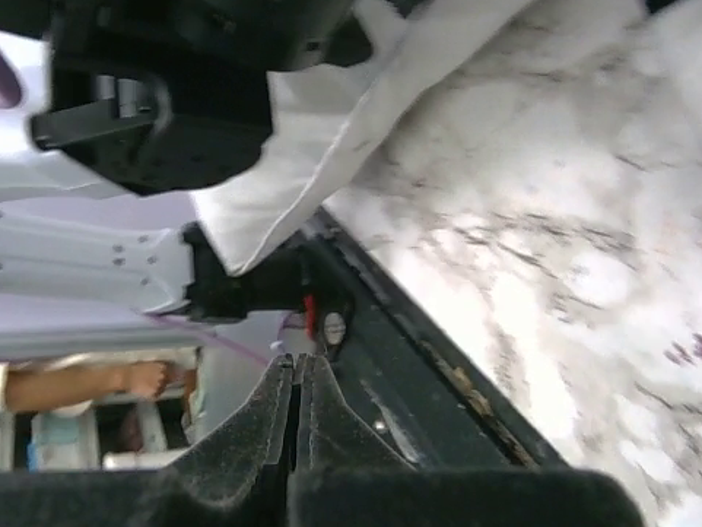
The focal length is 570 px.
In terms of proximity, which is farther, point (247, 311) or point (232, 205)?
point (247, 311)

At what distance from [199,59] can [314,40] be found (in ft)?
0.13

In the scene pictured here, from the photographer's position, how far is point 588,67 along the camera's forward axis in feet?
0.93

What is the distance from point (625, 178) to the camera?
26.7cm

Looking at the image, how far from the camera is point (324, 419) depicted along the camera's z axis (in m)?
0.10

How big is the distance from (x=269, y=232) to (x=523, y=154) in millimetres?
178

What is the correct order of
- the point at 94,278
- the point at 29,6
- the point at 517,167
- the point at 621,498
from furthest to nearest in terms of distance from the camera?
the point at 94,278, the point at 517,167, the point at 29,6, the point at 621,498

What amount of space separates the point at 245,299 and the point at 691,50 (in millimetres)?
381

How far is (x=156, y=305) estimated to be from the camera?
1.510 ft

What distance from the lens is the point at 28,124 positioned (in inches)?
7.14

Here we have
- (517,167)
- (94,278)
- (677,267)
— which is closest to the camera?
(677,267)

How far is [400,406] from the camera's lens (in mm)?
433

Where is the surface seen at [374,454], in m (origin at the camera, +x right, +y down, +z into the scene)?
(0.003, 0.027, 0.081)

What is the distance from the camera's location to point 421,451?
0.40 meters

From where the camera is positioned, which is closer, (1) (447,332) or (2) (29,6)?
(2) (29,6)

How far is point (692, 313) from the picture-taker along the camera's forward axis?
23.9 cm

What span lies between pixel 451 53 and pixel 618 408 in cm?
19.4

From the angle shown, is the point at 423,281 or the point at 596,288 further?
the point at 423,281

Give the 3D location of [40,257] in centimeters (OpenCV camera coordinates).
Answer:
(-20.5, -0.4, 36.9)

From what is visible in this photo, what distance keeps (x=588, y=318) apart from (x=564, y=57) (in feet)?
0.43

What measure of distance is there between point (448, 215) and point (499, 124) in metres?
0.07

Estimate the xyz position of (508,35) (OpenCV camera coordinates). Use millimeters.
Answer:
(89, -129, 332)

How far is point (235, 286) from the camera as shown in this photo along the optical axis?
501 millimetres
